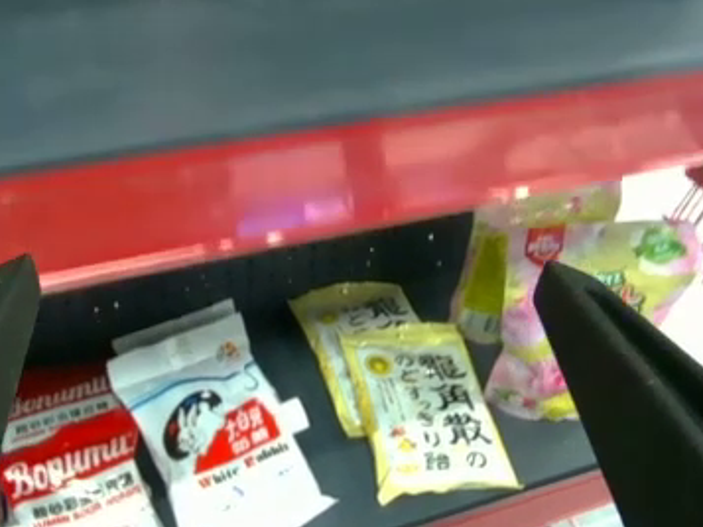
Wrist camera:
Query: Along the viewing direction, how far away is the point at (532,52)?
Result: 11.8in
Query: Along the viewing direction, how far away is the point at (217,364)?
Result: 23.9in
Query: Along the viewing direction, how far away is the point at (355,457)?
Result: 23.9in
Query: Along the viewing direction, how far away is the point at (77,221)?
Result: 8.4in
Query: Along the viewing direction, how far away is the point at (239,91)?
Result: 10.1in
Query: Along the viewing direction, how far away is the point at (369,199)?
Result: 10.2in
